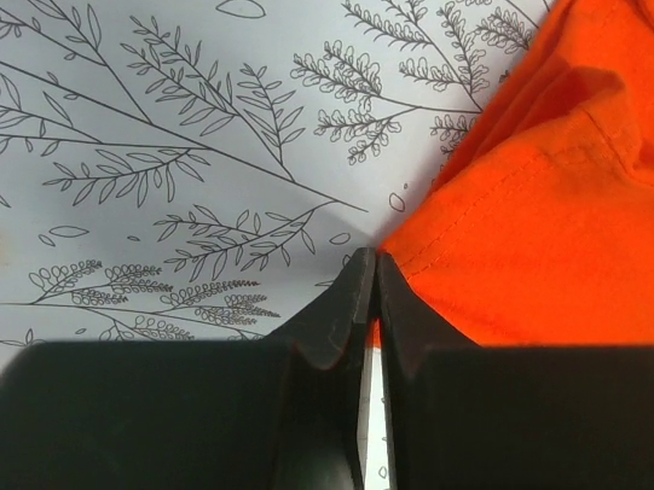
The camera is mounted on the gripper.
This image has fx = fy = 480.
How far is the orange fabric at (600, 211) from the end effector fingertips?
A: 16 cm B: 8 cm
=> B
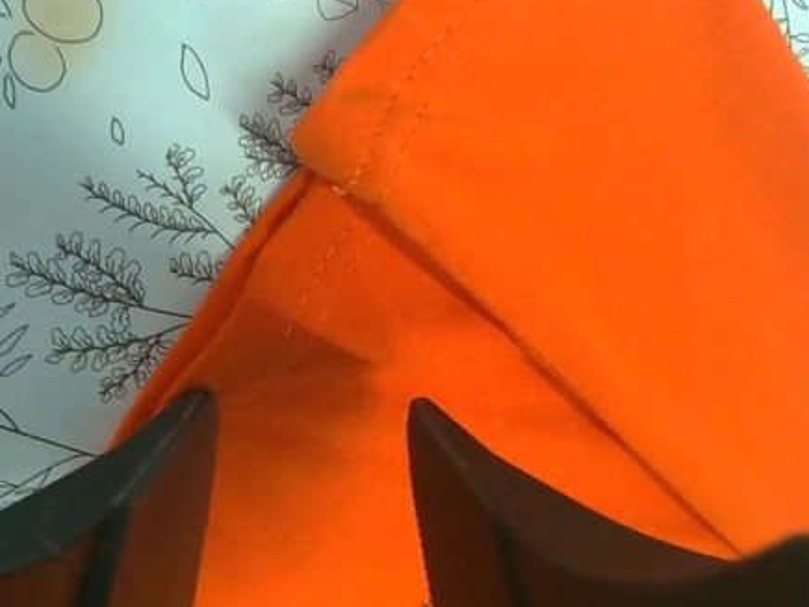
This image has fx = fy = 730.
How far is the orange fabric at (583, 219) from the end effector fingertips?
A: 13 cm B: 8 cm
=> B
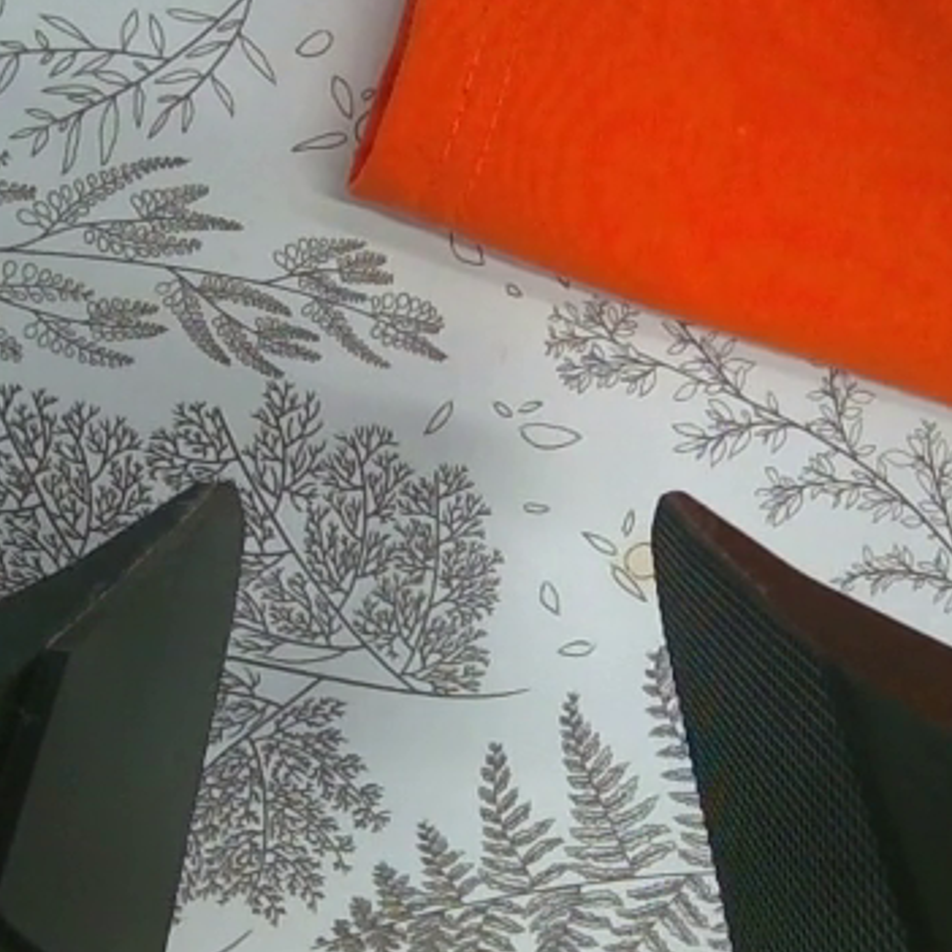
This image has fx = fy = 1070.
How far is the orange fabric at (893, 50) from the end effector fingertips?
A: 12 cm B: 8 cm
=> A
